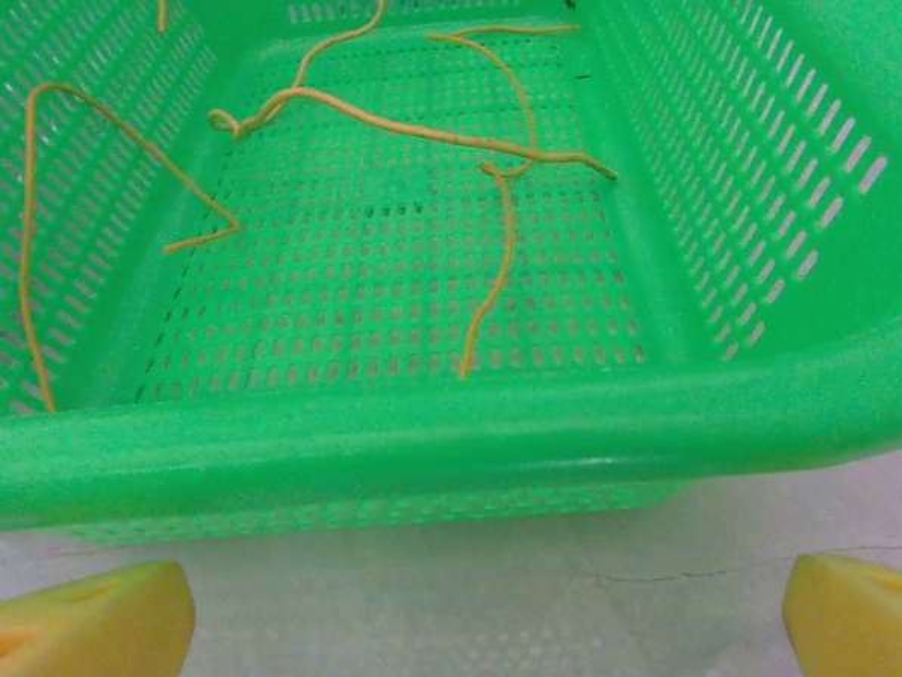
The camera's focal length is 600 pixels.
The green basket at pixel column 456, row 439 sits 3.5 cm from the gripper's fingertips.
